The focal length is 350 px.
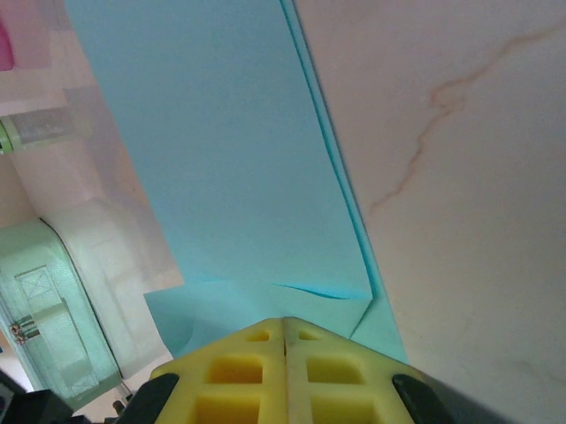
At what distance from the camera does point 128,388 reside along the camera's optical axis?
20.38 inches

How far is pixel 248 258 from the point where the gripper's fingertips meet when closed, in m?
0.023

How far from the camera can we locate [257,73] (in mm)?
68

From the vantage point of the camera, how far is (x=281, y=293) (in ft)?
0.298

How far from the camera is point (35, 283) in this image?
1.353 ft

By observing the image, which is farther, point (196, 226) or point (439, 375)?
point (196, 226)

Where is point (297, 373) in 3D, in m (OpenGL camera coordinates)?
(0.003, -0.030, -0.064)

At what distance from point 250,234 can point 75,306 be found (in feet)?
1.452

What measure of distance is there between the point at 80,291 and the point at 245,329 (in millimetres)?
441

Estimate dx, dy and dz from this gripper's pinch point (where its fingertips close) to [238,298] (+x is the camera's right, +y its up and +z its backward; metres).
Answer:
(-0.015, 0.006, -0.016)

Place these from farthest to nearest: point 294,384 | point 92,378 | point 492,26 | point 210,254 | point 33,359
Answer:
point 92,378
point 33,359
point 210,254
point 294,384
point 492,26

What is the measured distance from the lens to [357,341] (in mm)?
76

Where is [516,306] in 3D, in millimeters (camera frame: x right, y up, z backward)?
(32, -13, -46)

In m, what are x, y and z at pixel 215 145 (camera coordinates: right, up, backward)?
(-0.017, 0.017, -0.089)

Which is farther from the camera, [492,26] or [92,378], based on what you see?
[92,378]

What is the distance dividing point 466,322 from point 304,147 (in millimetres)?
40

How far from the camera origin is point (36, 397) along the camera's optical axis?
0.421 ft

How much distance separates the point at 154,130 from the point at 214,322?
7.2cm

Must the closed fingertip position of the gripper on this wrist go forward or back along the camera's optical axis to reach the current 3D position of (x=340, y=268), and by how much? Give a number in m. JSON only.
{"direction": "back", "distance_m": 0.023}

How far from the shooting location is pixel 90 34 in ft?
0.383

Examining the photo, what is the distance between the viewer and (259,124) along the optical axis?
73 mm

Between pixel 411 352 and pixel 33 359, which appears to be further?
pixel 33 359

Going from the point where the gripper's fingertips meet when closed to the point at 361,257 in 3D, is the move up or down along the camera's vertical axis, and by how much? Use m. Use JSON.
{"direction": "up", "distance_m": 0.025}

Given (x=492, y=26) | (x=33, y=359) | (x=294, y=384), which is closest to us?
(x=492, y=26)

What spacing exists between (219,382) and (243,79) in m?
0.064

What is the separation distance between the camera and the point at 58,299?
0.425 metres
